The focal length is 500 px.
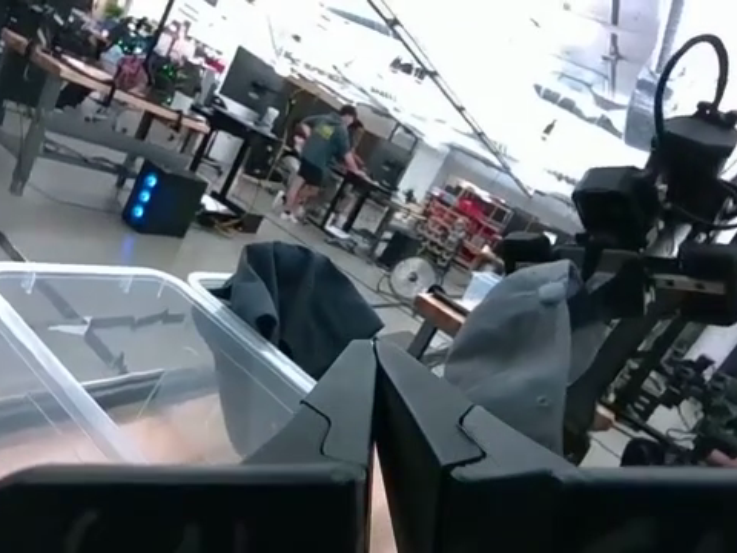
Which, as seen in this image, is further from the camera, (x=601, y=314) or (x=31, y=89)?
(x=31, y=89)

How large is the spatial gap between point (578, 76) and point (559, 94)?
0.213m

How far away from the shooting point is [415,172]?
212.92 inches

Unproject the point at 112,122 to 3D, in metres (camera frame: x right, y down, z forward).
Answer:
(-1.802, -1.088, 3.374)

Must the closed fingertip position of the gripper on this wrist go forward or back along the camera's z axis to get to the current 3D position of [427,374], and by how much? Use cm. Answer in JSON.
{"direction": "back", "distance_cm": 2.3}

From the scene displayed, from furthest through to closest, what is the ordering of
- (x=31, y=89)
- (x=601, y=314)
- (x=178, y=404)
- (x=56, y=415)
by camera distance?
(x=31, y=89) → (x=178, y=404) → (x=601, y=314) → (x=56, y=415)

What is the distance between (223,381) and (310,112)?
193.92 inches

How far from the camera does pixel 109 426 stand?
0.254m

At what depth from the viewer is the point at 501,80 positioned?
4952 millimetres

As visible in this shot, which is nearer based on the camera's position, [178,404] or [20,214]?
[178,404]

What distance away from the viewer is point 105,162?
3502 mm

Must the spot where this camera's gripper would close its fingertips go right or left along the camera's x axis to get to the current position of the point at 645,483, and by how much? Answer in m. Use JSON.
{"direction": "right", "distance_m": 0.017}

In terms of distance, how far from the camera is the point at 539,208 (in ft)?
16.912

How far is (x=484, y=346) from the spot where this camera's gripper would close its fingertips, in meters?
0.279

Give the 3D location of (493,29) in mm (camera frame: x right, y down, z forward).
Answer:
(1185, -2351, 4828)

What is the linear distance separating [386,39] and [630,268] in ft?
17.514

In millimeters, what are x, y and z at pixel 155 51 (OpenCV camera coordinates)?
(-1589, -1680, 3599)

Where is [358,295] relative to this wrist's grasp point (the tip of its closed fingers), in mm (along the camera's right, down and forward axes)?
(-15, 2, 463)

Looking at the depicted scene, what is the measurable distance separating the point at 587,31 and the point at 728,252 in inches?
186.74

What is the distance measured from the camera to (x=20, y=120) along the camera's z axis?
3189 millimetres

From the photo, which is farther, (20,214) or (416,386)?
(20,214)

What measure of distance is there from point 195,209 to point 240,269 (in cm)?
349.9

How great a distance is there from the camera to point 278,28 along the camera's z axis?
5094 millimetres

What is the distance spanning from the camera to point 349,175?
5.433 meters

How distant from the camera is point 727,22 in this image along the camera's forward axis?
3345 millimetres

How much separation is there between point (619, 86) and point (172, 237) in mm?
4055

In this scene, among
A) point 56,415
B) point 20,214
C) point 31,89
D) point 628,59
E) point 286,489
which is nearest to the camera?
point 286,489
